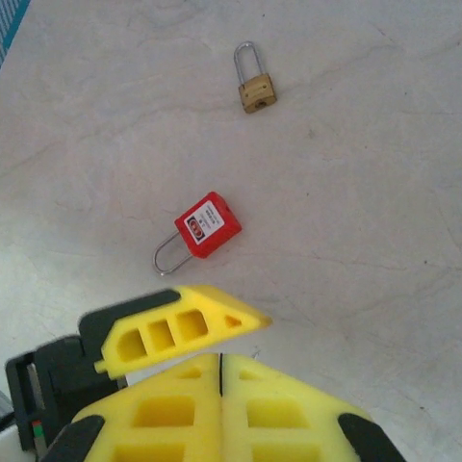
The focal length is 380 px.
Please say whether the red padlock at x=209, y=223 is narrow enough for gripper fingers that open to 2.6 cm.
a) Yes
b) No
Answer: b) No
Relative to the photo, should the brass padlock at x=258, y=95 be pushed down or up so it arrives at the red padlock at x=209, y=223?
a) up
b) down
Answer: b) down
